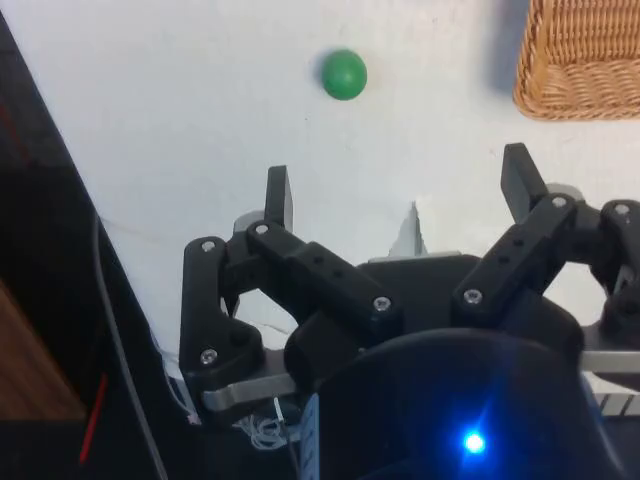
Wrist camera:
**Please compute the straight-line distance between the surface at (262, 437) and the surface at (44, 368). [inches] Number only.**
15

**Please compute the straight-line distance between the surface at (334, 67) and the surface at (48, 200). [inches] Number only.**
50

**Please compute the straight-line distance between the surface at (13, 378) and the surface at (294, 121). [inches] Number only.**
29

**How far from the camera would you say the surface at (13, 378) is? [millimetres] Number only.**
1034

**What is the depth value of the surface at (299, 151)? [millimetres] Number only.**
653

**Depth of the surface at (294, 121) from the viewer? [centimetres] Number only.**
63

